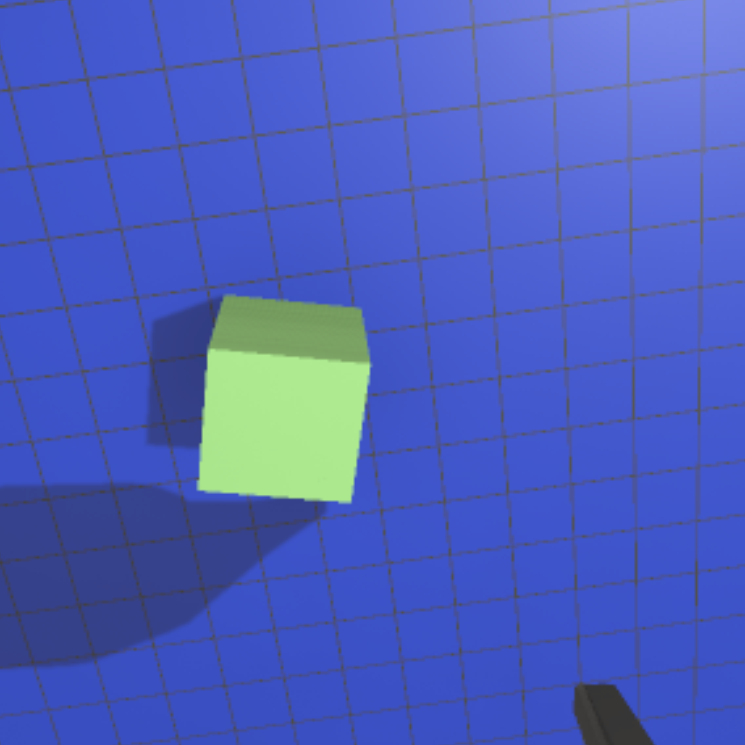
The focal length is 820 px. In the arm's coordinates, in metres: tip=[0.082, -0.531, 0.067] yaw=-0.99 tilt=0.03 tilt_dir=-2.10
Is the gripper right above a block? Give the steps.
Block: pixel (284, 400)
Where the gripper would land: (285, 436)
Offset right in the image ≈ 0.002 m
Offset up in the image ≈ 0.030 m
Image right, in the arm's axes = (cos(yaw), sin(yaw)) = (cos(-0.99), sin(-0.99)) = (0.549, -0.836)
Image up, in the arm's axes = (-sin(yaw), cos(yaw)) = (0.836, 0.549)
Move = offset right × image right + offset up × image up = 0.002 × (0.549, -0.836) + 0.030 × (0.836, 0.549) = (0.026, 0.015) m
Target = tip + move = (0.082, -0.531) + (0.026, 0.015) = (0.108, -0.516) m
Length of the move = √(0.026² + 0.015²) = 0.030 m
Lined up (within 0.02 m)? 0.030 ≥ 0.02, so no
